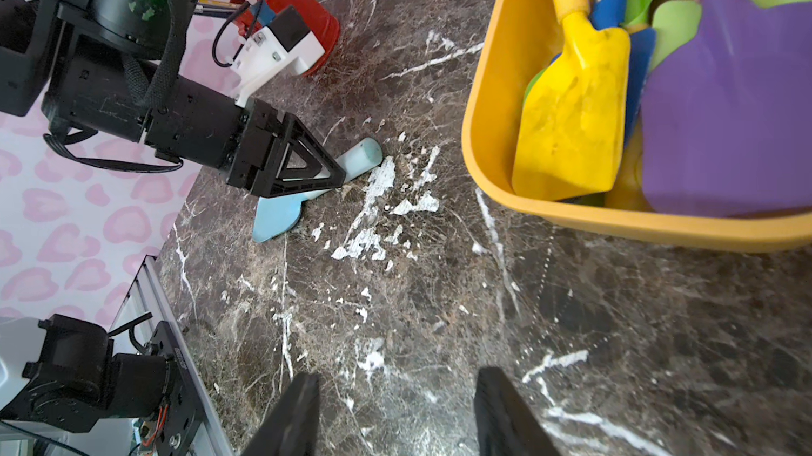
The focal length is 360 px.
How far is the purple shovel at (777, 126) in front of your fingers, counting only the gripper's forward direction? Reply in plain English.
Measured along the approach axis, the fingertips are short of the purple shovel at (777, 126) by 0.072 metres.
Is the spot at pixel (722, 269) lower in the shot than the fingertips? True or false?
False.
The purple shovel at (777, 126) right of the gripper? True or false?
True
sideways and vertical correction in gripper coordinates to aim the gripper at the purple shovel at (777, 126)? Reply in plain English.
The sideways and vertical offset from the gripper's axis to the purple shovel at (777, 126) is 0.147 metres right and 0.045 metres up.
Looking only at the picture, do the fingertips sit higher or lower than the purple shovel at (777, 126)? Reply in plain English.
The fingertips are lower in the picture.
